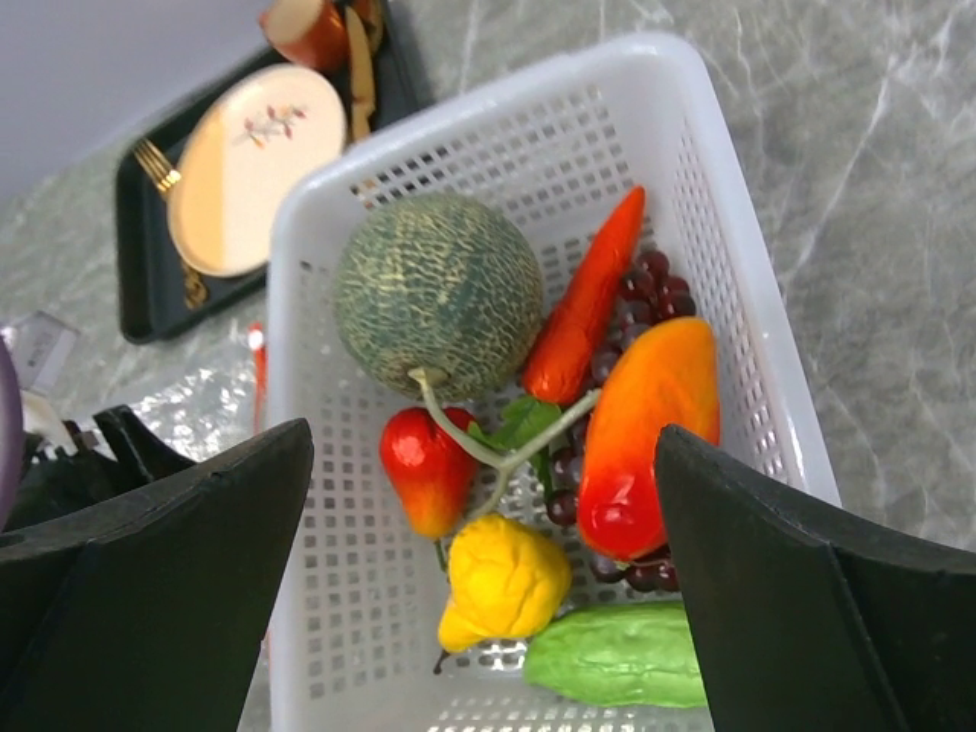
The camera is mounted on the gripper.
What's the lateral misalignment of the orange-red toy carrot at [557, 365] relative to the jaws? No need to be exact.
4 cm right
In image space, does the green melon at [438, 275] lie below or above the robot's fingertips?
above
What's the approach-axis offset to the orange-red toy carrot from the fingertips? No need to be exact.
13 cm
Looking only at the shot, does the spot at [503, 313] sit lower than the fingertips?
no
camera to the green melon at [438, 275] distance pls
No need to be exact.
29 cm
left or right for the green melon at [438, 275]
left
